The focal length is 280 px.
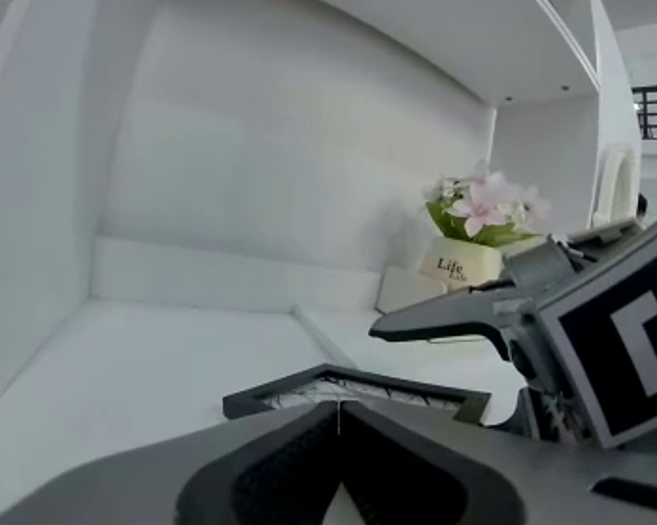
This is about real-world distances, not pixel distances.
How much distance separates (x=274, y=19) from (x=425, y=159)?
35.3 cm

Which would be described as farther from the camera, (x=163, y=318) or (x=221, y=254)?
(x=221, y=254)

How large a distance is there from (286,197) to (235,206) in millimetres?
77

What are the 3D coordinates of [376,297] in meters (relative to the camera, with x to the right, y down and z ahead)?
(0.083, 0.060, 0.483)

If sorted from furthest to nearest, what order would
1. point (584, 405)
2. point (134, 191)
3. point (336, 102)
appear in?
point (336, 102)
point (134, 191)
point (584, 405)

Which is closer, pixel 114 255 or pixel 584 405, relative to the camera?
pixel 584 405

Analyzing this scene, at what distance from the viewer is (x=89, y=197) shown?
0.268 m

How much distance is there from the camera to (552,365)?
0.075m

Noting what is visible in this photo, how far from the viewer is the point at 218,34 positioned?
33.1 centimetres

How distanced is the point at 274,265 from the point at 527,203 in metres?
0.403

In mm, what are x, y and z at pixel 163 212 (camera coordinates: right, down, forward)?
(-224, -68, 354)

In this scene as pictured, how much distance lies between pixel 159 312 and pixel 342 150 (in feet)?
1.167

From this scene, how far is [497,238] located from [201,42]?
50.9cm

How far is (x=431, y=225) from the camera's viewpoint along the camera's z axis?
0.543 meters

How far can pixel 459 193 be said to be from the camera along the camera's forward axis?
1.177 feet

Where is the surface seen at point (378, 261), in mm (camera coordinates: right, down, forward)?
(90, -2, 507)

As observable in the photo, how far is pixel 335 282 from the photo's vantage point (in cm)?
44.7

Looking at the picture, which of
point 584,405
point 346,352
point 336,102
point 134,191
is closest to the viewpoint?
point 584,405

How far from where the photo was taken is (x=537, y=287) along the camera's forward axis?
11.2 cm

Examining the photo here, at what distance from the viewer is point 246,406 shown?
0.545 ft

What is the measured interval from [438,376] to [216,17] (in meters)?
0.552

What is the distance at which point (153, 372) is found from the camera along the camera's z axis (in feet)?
0.678
